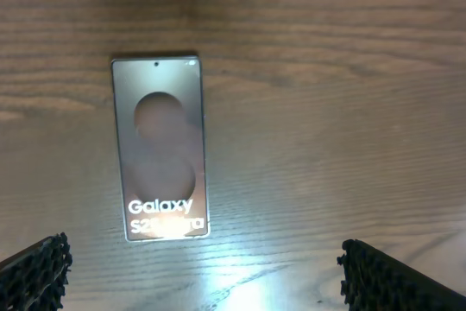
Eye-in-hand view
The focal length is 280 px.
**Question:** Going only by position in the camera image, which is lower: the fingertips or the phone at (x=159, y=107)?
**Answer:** the fingertips

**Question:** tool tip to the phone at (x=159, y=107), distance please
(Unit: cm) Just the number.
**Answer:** 17.2

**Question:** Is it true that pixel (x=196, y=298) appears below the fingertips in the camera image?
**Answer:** yes

